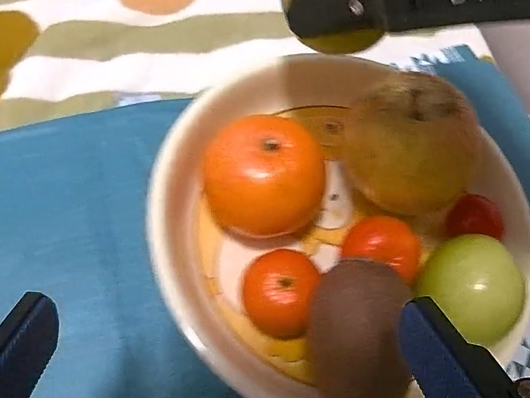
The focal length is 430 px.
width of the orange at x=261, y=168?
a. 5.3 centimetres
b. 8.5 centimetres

a

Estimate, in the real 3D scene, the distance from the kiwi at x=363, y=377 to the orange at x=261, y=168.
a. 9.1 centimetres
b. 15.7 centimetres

a

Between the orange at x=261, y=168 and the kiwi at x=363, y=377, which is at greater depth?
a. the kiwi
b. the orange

b

